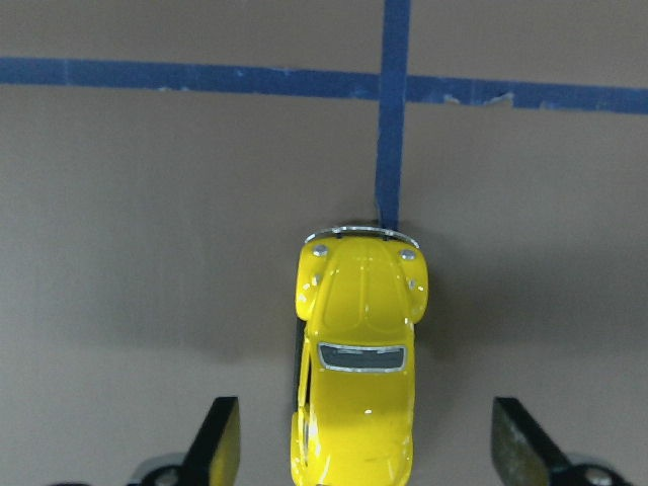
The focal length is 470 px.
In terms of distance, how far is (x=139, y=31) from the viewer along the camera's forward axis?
0.17m

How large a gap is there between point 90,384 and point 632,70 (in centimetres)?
24.8

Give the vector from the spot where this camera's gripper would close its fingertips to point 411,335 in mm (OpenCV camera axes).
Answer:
(17, -26, 2)

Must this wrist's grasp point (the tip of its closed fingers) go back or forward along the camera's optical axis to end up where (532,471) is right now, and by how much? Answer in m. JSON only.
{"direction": "back", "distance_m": 0.042}

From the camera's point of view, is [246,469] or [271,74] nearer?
[271,74]

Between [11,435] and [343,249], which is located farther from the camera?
[11,435]

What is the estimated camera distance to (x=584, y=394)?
0.20 meters

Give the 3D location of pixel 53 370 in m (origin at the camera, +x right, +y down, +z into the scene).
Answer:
(-0.110, 0.050, 0.188)

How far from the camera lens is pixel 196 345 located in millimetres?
189

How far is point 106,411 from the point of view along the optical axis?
0.628ft

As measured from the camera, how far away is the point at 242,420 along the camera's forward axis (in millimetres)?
194

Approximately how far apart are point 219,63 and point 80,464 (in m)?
0.17

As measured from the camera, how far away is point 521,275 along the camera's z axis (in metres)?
0.19

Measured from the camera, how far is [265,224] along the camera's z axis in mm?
184

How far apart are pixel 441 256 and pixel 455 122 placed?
0.05 meters

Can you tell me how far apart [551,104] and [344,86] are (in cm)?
8.0

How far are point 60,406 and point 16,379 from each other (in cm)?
2.0

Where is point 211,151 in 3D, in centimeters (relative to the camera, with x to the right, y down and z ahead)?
(-4.4, -3.6, 18.0)

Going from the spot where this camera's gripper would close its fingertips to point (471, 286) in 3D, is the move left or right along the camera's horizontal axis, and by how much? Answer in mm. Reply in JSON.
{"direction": "right", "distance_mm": 46}

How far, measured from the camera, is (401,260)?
0.17m

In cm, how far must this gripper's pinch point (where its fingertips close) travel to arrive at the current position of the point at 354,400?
0.8

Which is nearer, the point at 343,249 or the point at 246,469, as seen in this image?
the point at 343,249

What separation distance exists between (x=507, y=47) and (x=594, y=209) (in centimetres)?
7.3

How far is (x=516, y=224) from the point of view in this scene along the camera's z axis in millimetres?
187

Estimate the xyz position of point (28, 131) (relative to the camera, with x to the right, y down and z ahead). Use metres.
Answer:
(-0.112, -0.043, 0.176)
